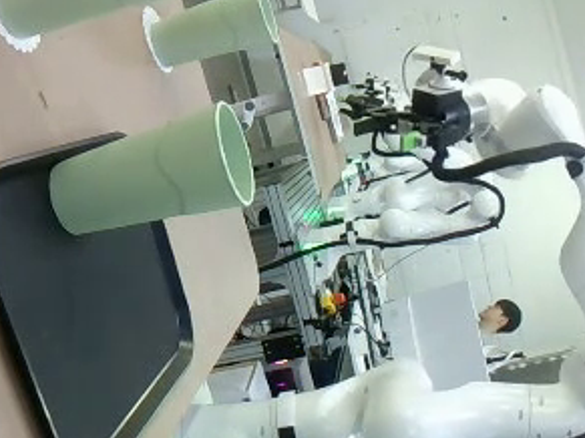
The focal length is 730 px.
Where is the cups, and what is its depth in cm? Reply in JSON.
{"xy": [149, 171], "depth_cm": 56.1}
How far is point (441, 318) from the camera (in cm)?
261.1
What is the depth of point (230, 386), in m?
2.50
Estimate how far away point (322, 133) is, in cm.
258.7
